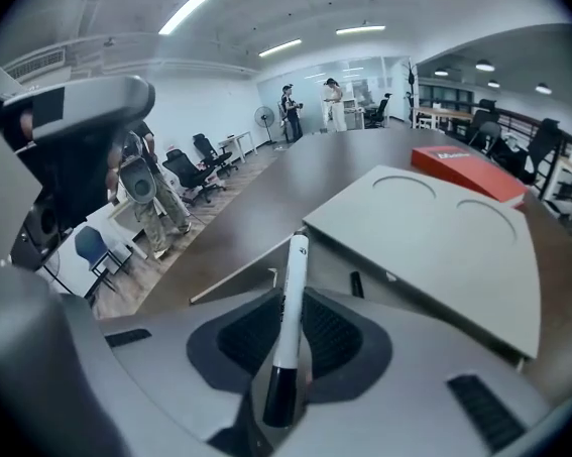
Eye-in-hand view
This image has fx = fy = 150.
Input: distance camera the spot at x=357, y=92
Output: The camera is 320.8 centimetres from the spot at x=357, y=92.
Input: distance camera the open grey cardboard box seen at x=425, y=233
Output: The camera is 9.9 centimetres from the open grey cardboard box seen at x=425, y=233.
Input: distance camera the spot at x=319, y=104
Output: The camera is 380.4 centimetres from the spot at x=319, y=104.
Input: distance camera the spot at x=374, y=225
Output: The camera is 12.2 centimetres from the spot at x=374, y=225.
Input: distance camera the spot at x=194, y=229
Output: The camera is 183.1 centimetres from the spot at x=194, y=229.
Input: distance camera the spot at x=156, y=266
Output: The camera is 147.3 centimetres from the spot at x=156, y=266.
